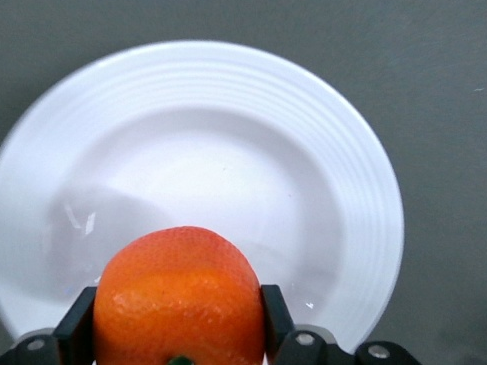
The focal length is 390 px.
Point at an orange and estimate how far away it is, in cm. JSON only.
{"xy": [178, 313], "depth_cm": 12.3}
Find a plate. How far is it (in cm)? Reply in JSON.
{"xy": [218, 136], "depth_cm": 20.8}
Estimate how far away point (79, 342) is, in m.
0.129
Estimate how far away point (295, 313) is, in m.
0.228
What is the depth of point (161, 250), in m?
0.140
